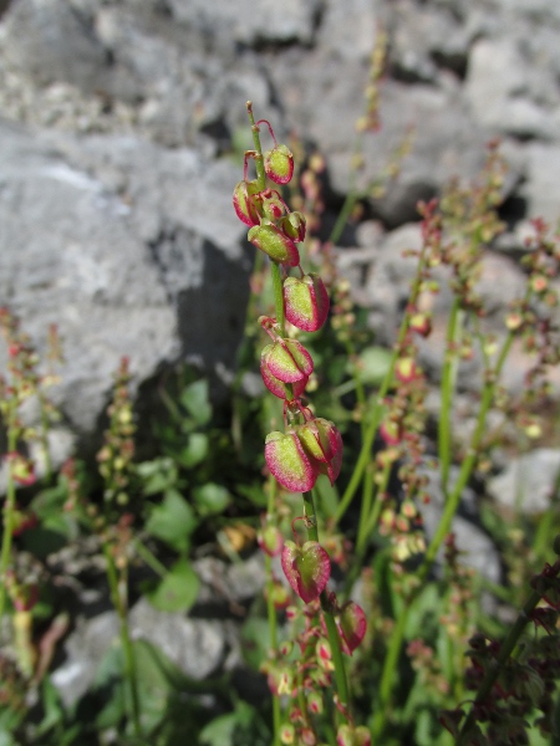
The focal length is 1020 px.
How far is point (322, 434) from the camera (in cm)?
10.9
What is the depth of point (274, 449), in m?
0.109
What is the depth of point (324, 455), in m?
0.109
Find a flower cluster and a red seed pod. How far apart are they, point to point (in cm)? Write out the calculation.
Flower cluster: pixel (304, 313), depth ≈ 10.8 cm
Red seed pod: pixel (289, 461), depth ≈ 10.9 cm
Offset in the image plane ≈ 1.6 cm
Depth offset = 10.9 − 10.8 = 0.1 cm
Distance = √(offset in the image plane² + depth offset²) = √(1.6² + 0.1²) = 1.6 cm
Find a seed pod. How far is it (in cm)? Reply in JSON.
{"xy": [306, 568], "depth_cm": 11.1}
